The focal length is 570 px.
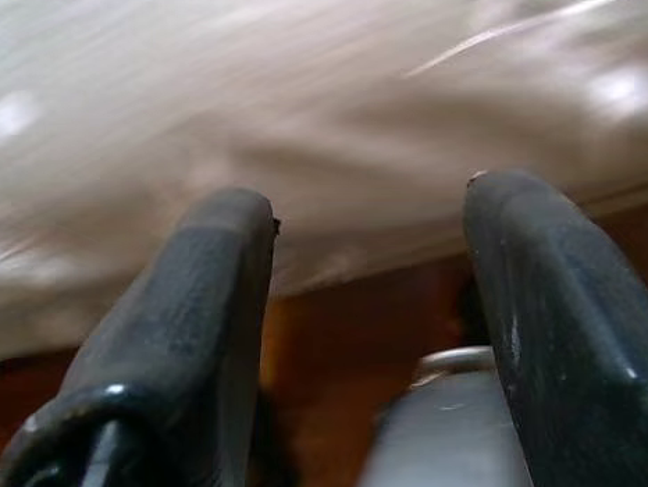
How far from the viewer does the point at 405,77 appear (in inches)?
9.00

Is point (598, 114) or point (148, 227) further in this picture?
point (148, 227)

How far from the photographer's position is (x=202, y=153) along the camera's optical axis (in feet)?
0.859

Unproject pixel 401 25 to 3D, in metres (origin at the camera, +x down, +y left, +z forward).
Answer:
(-0.088, -0.031, 0.223)

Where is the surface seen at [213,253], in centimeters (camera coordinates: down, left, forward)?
(0.1, 1.4, 6.9)

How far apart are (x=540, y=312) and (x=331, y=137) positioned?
0.629ft

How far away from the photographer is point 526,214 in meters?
0.072

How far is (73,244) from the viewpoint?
11.93 inches

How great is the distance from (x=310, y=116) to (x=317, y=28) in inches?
1.43

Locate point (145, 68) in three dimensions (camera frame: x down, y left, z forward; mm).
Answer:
(-80, 82, 259)

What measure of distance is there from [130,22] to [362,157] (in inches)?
4.85

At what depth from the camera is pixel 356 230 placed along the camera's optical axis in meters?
0.275

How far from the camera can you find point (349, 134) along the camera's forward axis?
24.5 centimetres

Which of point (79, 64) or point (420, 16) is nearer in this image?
point (420, 16)

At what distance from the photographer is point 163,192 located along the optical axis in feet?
0.900

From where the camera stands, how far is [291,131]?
249 mm

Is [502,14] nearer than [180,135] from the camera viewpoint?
Yes

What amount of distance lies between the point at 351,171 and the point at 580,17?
11.3 cm

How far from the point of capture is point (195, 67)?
25.2cm

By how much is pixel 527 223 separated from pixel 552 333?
15 mm

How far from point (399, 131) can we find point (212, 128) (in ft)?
0.280
